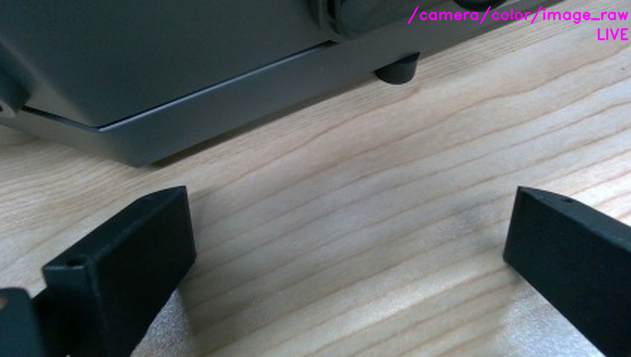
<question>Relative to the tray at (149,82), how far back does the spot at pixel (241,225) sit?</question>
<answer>33 mm</answer>
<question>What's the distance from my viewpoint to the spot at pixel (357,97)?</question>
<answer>148 mm</answer>
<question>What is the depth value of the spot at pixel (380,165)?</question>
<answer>131 mm</answer>
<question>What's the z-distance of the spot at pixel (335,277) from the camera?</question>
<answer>111 mm</answer>
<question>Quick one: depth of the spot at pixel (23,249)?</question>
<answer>115 mm</answer>
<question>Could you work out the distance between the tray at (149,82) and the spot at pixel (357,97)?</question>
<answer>90 mm</answer>
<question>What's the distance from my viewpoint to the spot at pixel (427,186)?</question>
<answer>127 mm</answer>
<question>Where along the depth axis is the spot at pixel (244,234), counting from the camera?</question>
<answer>118 mm</answer>
